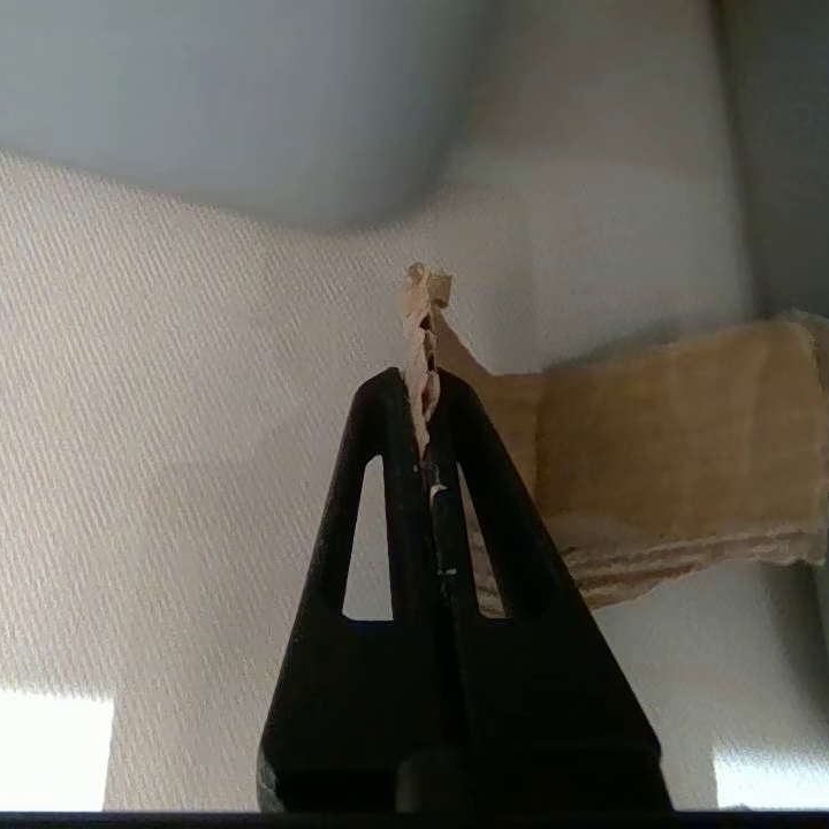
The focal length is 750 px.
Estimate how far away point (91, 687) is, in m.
0.13
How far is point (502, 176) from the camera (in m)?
0.18
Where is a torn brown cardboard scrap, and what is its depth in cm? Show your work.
Location: (672, 441)
Edges: (615, 603), (643, 350)
Span in pixels = sqrt((643 - 615)^2 + (603 - 350)^2) = 255 px
Actual span ≈ 5.0 cm
Distance from the camera = focal length * actual span / span in pixels = 750 * 5.0 / 255 = 14.7 cm
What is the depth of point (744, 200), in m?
0.18
